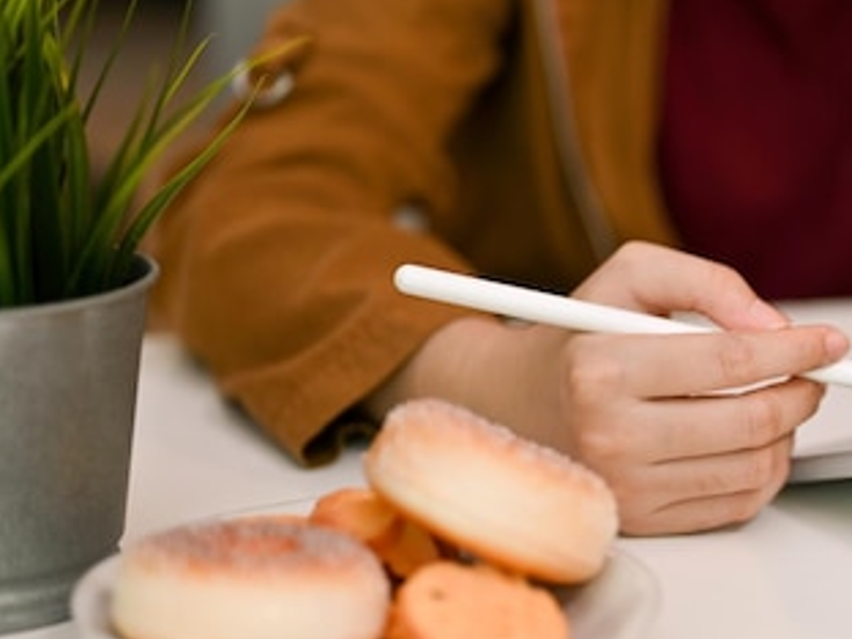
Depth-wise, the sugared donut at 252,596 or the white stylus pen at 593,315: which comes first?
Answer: The sugared donut
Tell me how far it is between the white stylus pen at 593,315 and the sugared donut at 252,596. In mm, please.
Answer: Roughly 183 mm
